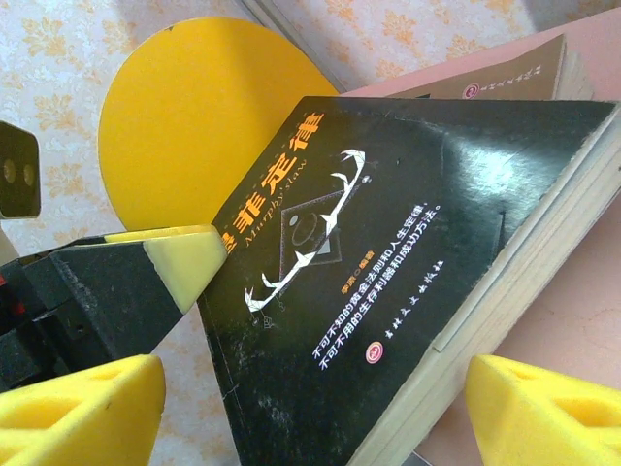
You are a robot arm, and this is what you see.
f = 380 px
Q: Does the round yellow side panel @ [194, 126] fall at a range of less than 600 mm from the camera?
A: Yep.
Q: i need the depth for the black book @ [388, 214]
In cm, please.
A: 13.4 cm.
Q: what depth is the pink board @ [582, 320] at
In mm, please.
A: 104 mm.
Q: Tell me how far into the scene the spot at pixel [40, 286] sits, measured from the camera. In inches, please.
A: 5.7 in.
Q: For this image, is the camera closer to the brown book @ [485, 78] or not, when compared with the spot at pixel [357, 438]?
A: Nope.
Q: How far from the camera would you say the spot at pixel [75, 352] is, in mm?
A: 150 mm.
